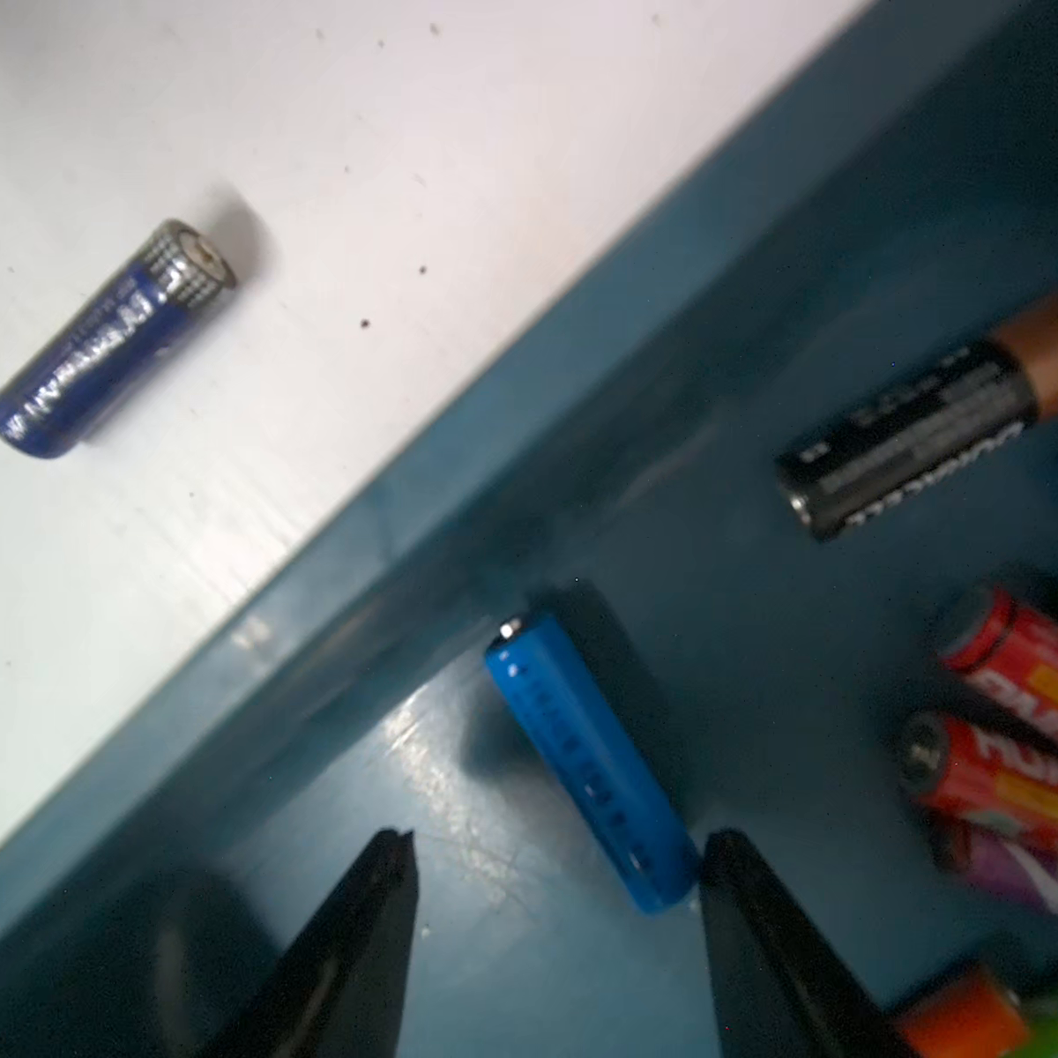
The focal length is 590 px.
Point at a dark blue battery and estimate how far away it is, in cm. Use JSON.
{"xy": [112, 339], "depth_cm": 9.9}
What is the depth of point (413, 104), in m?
0.09
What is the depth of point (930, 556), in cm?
9.5
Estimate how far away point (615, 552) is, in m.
0.10
